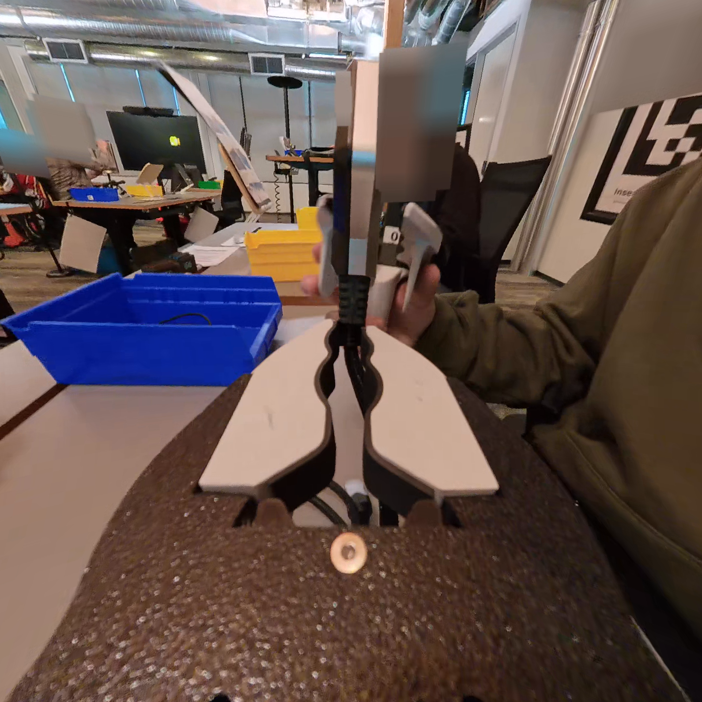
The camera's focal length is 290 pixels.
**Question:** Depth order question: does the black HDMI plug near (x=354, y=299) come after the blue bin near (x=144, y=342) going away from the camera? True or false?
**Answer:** False.

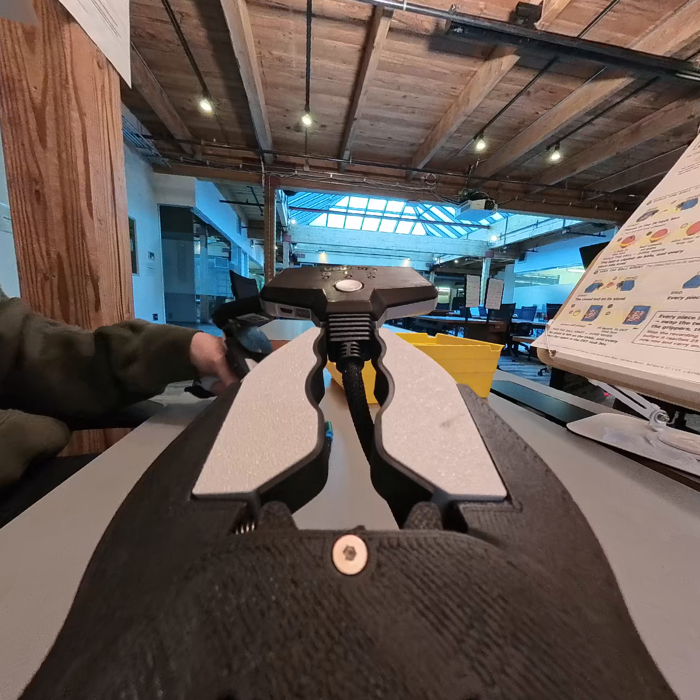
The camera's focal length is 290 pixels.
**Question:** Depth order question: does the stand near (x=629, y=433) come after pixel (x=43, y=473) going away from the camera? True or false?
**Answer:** True.

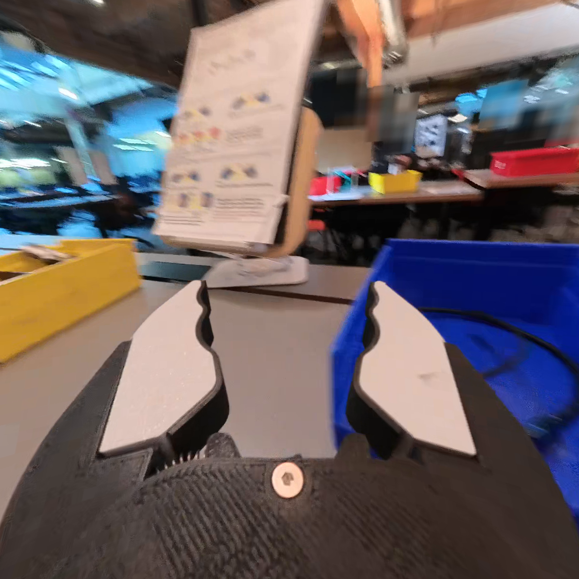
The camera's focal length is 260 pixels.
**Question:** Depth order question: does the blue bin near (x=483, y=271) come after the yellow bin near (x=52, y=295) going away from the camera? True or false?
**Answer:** False.

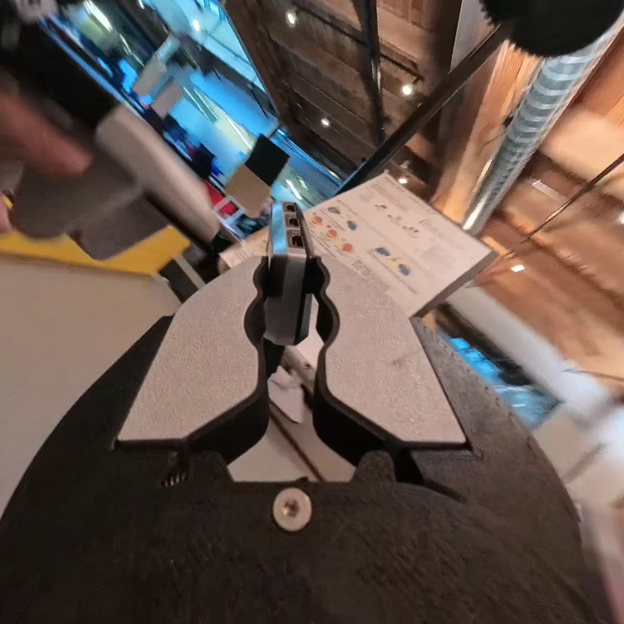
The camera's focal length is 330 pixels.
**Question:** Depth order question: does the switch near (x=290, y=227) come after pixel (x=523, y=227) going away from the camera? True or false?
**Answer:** False.

